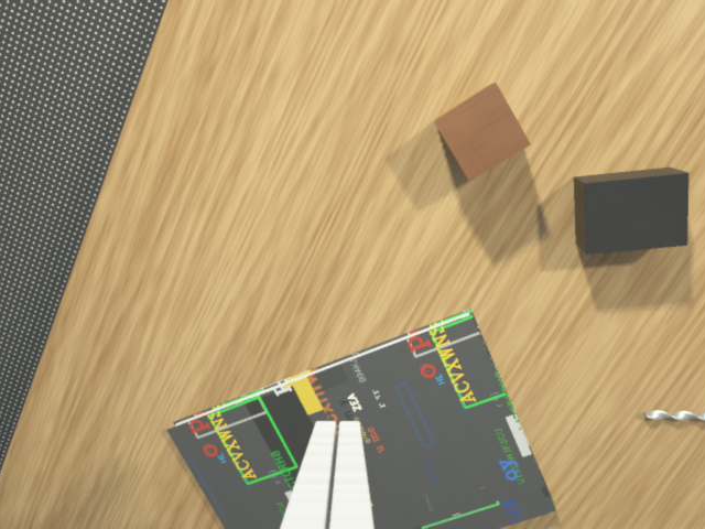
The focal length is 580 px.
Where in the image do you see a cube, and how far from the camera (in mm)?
[481,131], 263 mm

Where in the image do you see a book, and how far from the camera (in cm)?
(412, 435), 33.6 cm

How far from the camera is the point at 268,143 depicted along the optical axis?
31.2 centimetres

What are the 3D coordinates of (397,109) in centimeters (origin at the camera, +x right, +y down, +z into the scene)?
(2.3, -8.0, 29.7)

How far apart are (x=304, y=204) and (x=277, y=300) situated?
5.9 cm

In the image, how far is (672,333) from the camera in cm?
30.7

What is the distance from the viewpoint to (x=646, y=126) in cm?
28.1

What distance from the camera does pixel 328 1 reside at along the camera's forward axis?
0.288 metres

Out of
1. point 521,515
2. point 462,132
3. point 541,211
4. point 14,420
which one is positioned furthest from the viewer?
point 14,420

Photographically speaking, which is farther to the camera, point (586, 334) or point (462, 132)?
point (586, 334)

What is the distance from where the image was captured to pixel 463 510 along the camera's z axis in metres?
0.345

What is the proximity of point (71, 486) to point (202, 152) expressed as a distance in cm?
24.1

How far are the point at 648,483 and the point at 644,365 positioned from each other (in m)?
0.077

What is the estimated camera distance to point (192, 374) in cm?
35.7

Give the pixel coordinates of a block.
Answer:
(631, 211)

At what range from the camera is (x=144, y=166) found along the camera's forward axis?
32.6cm

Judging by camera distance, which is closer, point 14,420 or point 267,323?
point 267,323

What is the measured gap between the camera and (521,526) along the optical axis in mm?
353

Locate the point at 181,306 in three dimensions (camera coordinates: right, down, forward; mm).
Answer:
(-99, 25, 346)

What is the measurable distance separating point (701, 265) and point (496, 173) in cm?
12.0
